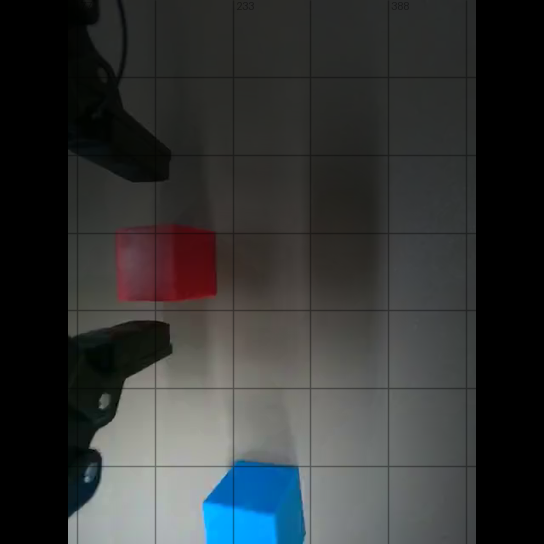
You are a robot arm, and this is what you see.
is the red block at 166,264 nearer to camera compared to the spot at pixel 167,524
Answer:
Yes.
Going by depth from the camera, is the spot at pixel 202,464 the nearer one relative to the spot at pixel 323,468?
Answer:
No.
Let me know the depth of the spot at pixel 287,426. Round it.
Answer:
Around 7 in.
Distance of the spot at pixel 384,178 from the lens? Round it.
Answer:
Around 6 in.
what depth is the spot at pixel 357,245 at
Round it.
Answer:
Around 6 in.
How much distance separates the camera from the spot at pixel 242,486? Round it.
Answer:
Around 6 in.
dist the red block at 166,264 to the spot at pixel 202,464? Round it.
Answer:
Around 5 in.
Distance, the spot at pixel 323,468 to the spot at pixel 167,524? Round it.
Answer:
Around 4 in.
